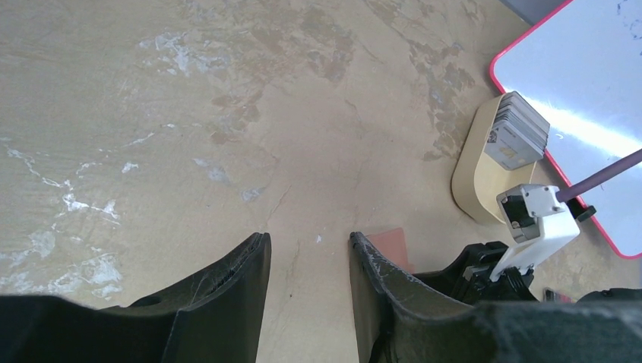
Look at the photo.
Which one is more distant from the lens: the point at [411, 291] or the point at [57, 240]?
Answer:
the point at [57, 240]
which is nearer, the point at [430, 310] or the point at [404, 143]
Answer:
the point at [430, 310]
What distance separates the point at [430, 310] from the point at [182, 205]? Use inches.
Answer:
10.8 in
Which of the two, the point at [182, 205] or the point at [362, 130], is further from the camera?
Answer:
the point at [362, 130]
